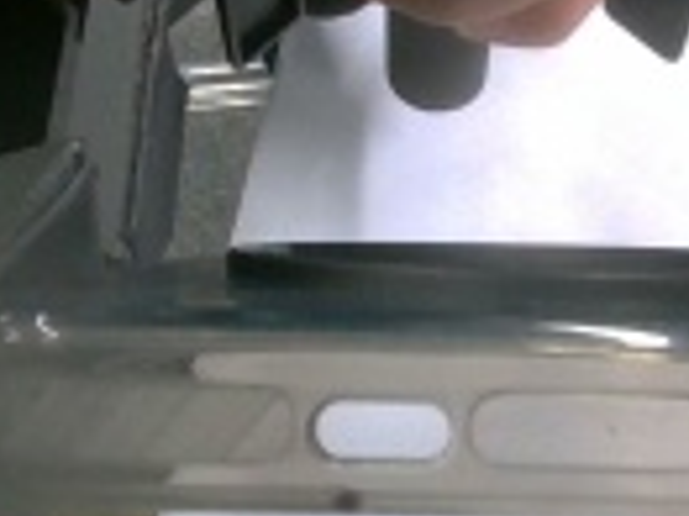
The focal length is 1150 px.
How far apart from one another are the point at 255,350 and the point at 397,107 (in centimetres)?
29.7

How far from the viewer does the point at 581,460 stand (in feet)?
0.250

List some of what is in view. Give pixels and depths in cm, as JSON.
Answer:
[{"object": "case", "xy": [528, 429], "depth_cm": 7.6}]

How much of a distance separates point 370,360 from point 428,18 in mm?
152

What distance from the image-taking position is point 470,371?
7.5 centimetres

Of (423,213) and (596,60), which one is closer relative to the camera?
(423,213)

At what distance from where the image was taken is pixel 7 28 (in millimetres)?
480

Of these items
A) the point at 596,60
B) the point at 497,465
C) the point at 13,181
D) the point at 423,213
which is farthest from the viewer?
the point at 596,60

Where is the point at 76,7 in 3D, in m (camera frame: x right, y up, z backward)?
(-0.036, 0.034, -0.155)

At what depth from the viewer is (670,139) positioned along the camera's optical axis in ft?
1.094

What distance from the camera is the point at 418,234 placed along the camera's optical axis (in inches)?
12.86

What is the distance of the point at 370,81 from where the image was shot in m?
0.379

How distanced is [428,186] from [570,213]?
0.044 m

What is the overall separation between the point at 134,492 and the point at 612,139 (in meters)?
0.279

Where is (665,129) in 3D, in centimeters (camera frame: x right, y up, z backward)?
(9.7, 3.9, -33.6)

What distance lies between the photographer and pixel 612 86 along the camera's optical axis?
0.355 metres

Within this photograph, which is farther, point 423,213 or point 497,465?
point 423,213

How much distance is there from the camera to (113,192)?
13.8 centimetres
